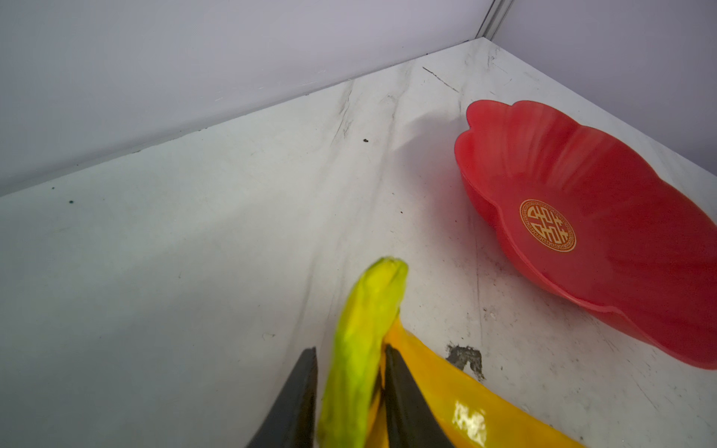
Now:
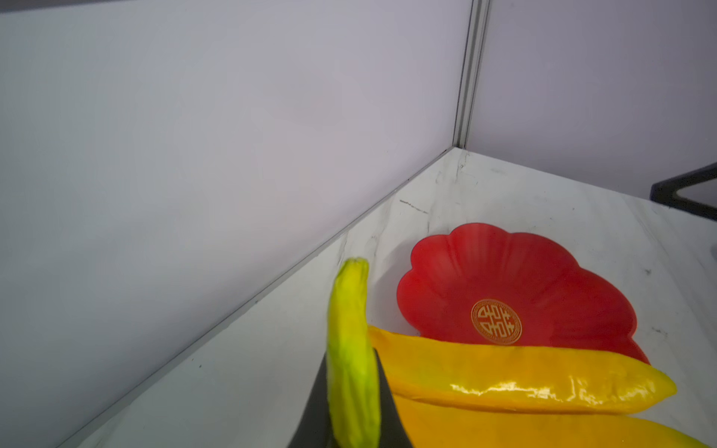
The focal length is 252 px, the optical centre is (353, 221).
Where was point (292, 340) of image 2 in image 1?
[266, 194]
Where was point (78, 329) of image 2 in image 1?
out of view
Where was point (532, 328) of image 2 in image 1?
[587, 240]
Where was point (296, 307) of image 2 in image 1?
[273, 151]
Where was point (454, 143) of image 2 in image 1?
[479, 36]
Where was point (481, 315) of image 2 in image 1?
[531, 215]
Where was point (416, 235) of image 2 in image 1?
[445, 109]
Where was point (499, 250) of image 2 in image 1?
[558, 146]
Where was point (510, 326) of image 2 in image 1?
[563, 233]
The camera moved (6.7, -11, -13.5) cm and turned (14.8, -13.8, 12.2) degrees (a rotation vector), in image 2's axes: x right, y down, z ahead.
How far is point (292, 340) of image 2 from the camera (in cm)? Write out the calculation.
Same point in image 1: (266, 194)
Lens distortion: small, but non-square pixels can throw off triangulation
Depth by eye ≈ 35.0 cm
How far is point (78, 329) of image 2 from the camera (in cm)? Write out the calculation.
Same point in image 1: out of view, so can't triangulate
Depth by eye ≈ 27.3 cm
